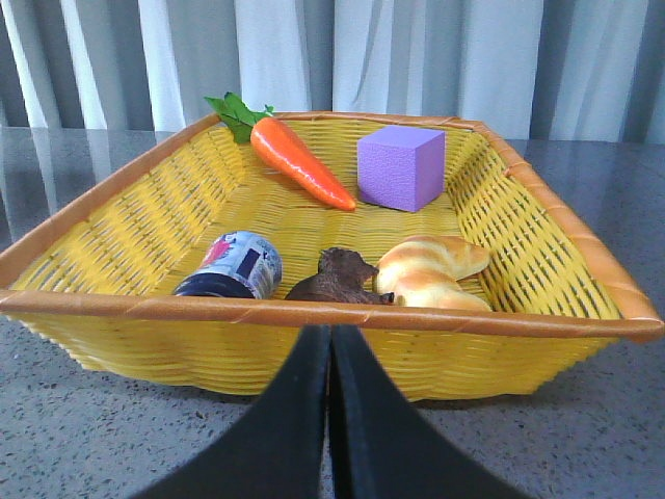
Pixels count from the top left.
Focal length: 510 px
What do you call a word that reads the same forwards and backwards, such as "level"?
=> A palindrome
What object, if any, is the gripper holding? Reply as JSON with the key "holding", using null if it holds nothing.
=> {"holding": null}
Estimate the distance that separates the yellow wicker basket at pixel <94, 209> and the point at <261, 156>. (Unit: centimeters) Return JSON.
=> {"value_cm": 21.8}
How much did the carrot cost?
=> Can't tell from the photo
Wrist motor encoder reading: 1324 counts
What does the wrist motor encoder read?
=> The wrist motor encoder reads 1324 counts.
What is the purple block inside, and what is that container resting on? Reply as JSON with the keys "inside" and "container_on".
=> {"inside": "yellow basket", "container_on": "grey speckled table"}
